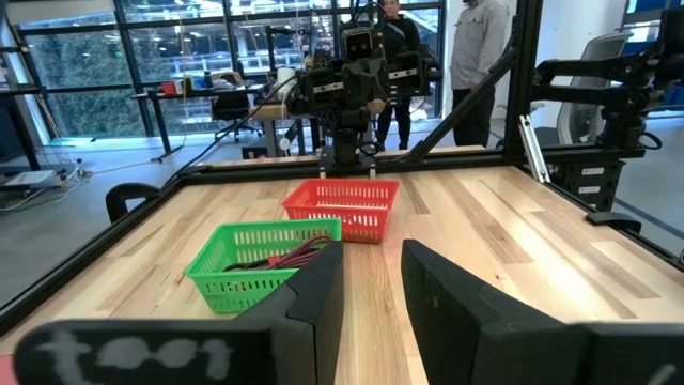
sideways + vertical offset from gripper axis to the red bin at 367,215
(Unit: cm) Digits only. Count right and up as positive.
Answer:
1.9, -13.1
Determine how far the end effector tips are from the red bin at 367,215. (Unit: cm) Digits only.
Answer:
36.6
